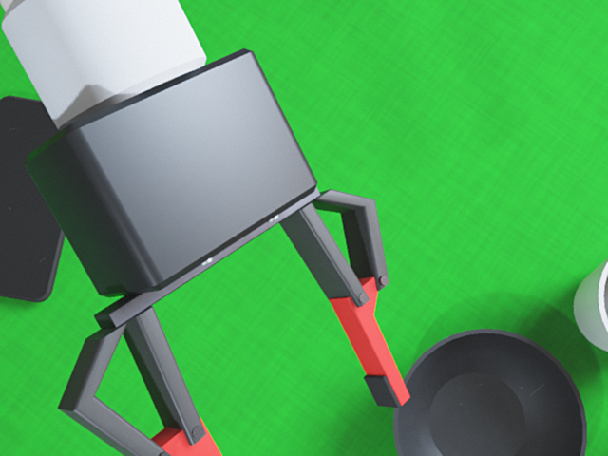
The image puts the point at (237, 273) at a depth of 53.2 cm.
The estimated depth of the point at (218, 77) from the camera is 26.6 cm.
Of the point at (12, 175) and the point at (289, 223), the one sitting further away is the point at (12, 175).
Measured from the camera, the farther of the point at (370, 31) and the point at (570, 438) is the point at (370, 31).
The distance between the camera and the point at (495, 237) comes out to 53.8 cm.
The Euclidean distance from the point at (570, 438) to the point at (218, 77) measures 36.0 cm.
The distance from the point at (370, 31) to the point at (12, 175) is 29.2 cm.
